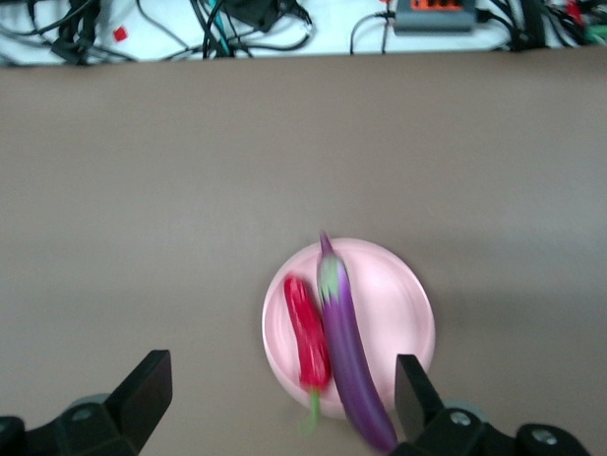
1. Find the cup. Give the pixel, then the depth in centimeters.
no cup in this image
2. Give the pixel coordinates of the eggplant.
(349, 357)
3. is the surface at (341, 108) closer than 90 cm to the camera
yes
